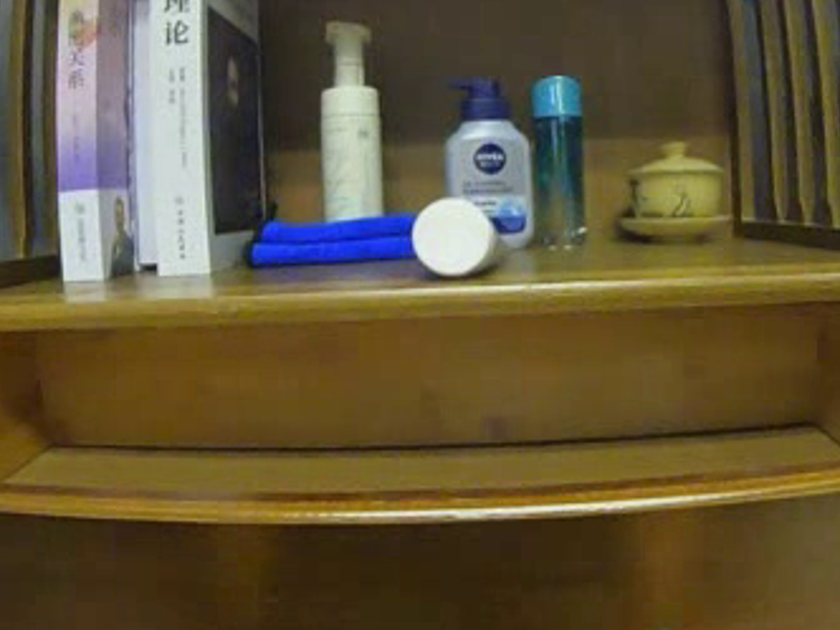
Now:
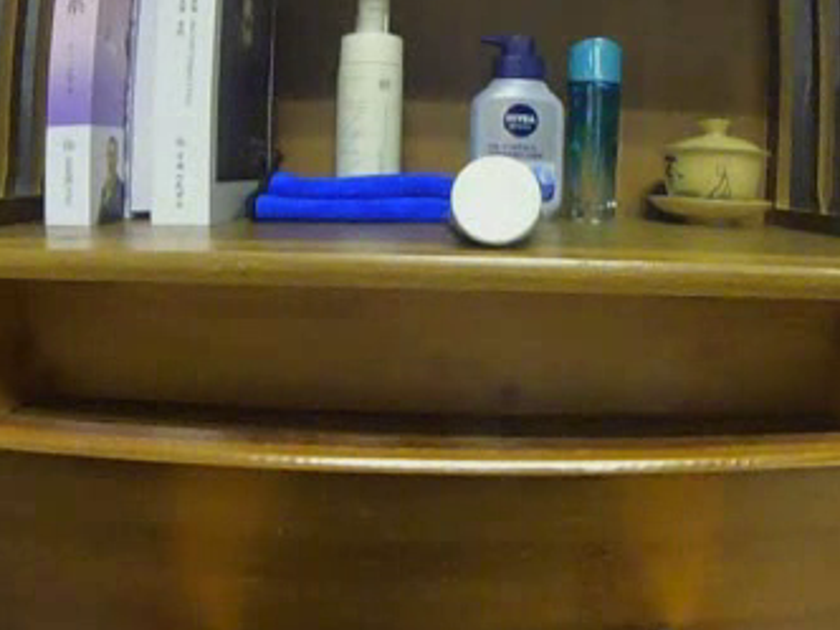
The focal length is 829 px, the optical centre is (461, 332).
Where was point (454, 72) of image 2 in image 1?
[427, 116]
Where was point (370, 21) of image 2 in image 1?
[346, 75]
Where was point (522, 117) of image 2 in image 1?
[491, 155]
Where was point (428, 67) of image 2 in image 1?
[404, 113]
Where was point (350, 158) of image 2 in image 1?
[336, 203]
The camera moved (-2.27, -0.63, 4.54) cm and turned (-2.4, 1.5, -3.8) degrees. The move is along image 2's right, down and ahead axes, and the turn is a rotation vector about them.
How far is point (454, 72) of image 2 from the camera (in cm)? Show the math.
Match in image 1: (427, 116)
Lens distortion: too large to triangulate
Depth by eye: about 62.7 cm
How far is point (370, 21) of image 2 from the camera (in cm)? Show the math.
Match in image 1: (346, 75)
Lens distortion: too large to triangulate
Depth by eye: about 53.0 cm
